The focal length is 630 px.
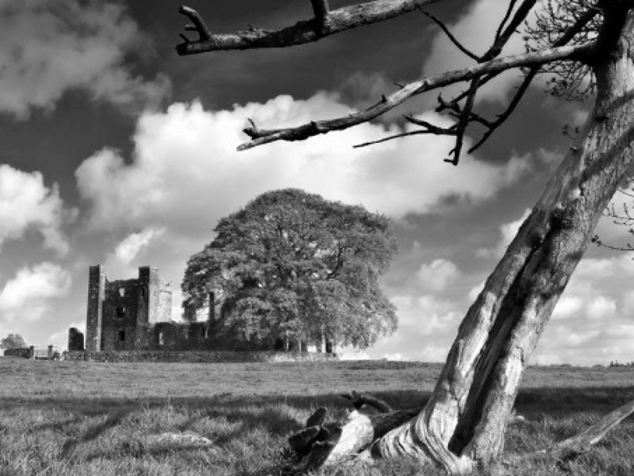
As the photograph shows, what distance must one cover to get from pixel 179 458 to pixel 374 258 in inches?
1751

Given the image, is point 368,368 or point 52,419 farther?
point 368,368

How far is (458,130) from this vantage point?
6.68m

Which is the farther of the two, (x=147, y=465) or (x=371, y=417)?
(x=371, y=417)

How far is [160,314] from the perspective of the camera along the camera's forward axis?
219 feet

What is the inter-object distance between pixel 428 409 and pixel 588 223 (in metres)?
2.45

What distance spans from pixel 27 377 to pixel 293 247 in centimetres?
2615

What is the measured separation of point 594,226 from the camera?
6428mm

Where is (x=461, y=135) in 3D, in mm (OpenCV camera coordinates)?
(1540, -1104, 6762)

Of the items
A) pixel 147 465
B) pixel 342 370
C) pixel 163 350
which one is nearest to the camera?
pixel 147 465

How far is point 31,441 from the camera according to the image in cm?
676

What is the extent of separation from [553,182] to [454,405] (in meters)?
2.49

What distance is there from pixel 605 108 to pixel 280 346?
161ft

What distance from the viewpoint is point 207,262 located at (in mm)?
48190

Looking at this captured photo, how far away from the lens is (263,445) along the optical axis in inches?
286

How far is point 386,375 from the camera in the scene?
26354mm

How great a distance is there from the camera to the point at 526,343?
6312 millimetres

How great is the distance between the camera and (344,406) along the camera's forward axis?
11.9 m

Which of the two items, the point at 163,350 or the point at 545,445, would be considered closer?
the point at 545,445

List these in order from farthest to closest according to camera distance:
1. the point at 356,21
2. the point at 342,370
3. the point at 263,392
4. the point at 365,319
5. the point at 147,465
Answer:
1. the point at 365,319
2. the point at 342,370
3. the point at 263,392
4. the point at 147,465
5. the point at 356,21

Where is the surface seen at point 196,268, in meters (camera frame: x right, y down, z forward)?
(-9.40, 2.34, 48.83)

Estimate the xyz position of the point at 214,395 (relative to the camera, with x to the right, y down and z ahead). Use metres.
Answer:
(-2.53, 3.88, 15.56)

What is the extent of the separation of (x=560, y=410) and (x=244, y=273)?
127 feet
